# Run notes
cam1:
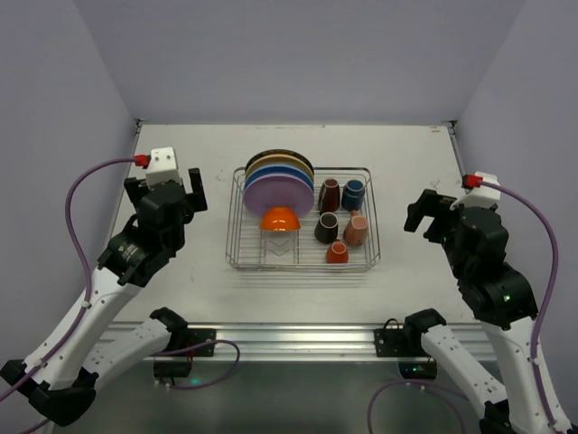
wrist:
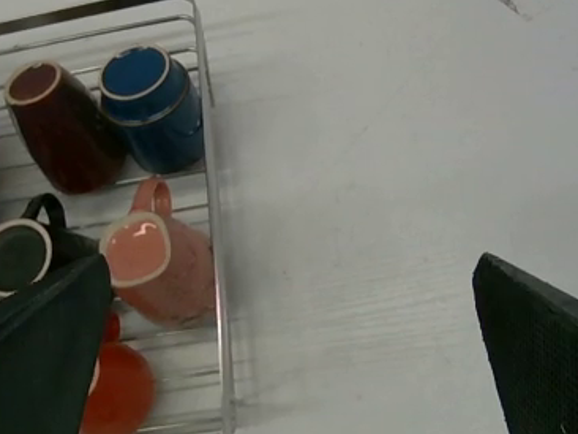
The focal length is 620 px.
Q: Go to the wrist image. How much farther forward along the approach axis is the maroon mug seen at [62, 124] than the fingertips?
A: About 212 millimeters.
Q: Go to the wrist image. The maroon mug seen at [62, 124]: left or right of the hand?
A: Left.
